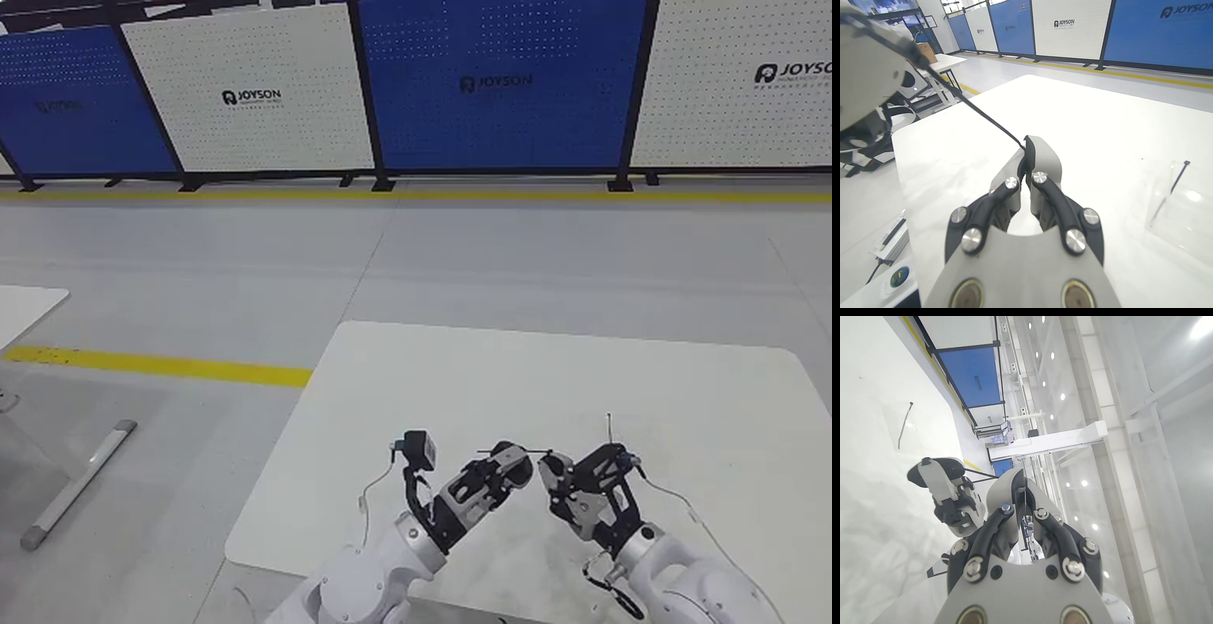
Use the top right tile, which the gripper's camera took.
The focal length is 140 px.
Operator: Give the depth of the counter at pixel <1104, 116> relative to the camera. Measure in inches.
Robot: about 12.8 inches
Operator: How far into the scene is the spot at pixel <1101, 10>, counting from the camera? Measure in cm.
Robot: about 160.3 centimetres
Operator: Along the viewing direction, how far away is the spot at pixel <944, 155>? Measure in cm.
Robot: about 32.2 centimetres
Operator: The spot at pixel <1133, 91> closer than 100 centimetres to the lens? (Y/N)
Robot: N
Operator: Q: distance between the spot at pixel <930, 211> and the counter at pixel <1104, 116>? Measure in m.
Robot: about 0.414 metres
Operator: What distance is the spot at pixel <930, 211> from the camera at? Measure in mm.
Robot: about 232 millimetres
